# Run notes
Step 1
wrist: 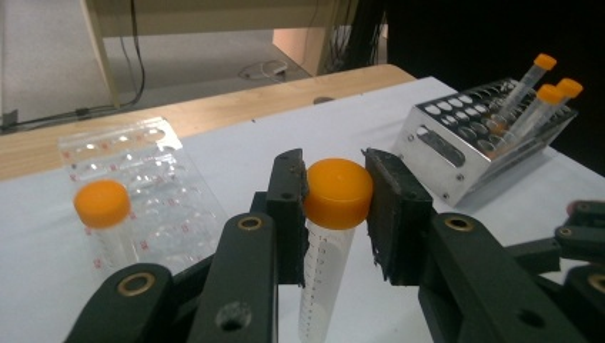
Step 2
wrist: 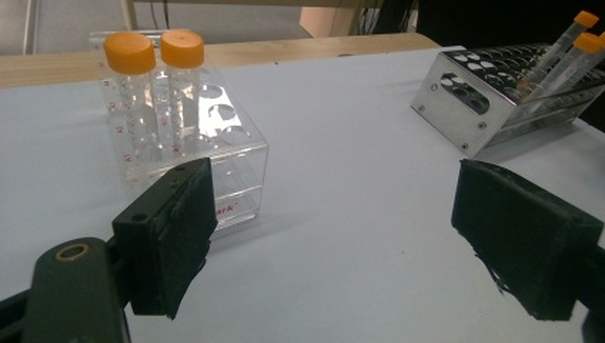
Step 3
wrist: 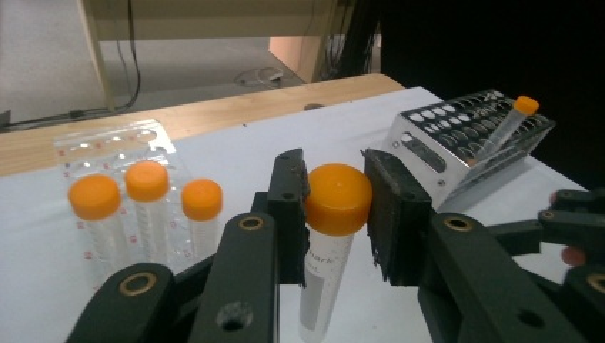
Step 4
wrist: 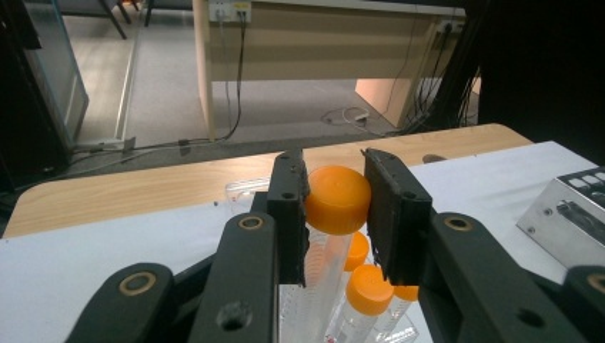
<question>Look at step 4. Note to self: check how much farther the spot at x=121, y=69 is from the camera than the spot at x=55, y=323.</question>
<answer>79.1 inches</answer>
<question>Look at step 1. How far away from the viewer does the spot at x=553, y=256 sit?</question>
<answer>7.0 inches</answer>
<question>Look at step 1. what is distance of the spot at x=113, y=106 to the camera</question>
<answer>57.7 inches</answer>
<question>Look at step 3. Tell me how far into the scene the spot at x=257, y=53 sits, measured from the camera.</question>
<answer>90.0 inches</answer>
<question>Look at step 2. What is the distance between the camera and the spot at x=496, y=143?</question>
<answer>13.5 inches</answer>
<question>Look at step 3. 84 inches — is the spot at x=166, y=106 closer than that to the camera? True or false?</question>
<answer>true</answer>
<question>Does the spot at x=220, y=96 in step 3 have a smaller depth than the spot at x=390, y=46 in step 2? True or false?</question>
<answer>false</answer>
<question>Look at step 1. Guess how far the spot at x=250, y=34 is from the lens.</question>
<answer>93.9 inches</answer>
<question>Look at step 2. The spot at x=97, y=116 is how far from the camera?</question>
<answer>10.9 inches</answer>
